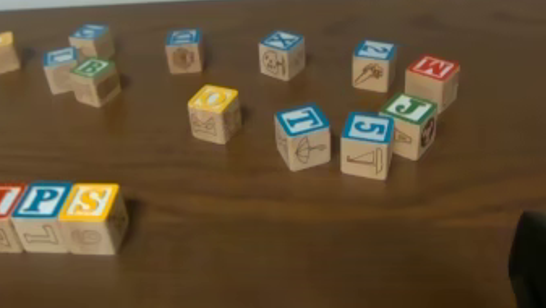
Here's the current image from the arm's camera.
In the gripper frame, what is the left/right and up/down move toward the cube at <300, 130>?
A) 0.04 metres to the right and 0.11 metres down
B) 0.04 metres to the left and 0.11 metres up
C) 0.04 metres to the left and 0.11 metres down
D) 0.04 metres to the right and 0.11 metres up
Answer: A
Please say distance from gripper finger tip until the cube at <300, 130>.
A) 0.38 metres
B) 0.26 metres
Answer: B
